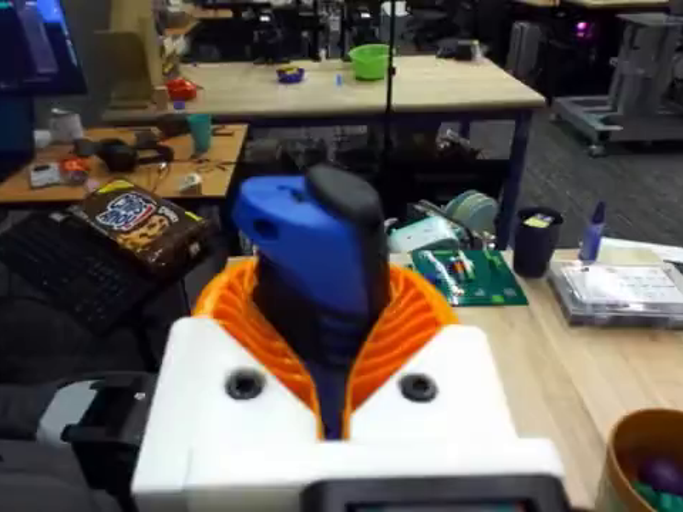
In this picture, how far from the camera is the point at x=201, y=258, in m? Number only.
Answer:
0.951
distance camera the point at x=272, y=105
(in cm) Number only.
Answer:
216.4
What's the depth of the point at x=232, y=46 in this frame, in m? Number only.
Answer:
3.837
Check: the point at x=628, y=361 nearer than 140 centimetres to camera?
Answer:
yes
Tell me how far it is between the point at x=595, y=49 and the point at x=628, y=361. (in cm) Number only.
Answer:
448.0
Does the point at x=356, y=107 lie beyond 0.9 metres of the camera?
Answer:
yes
